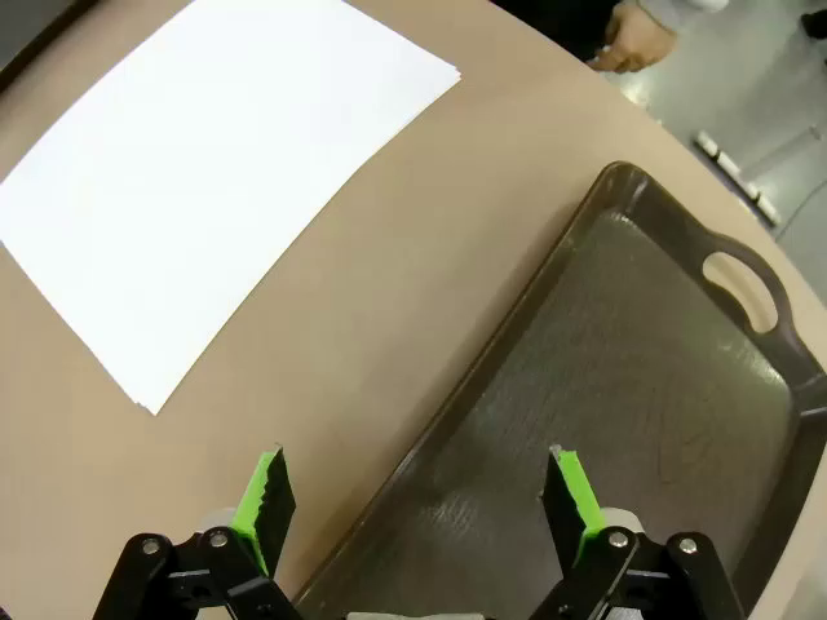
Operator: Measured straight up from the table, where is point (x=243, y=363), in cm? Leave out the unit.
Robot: 0.0
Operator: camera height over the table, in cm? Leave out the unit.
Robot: 25.2
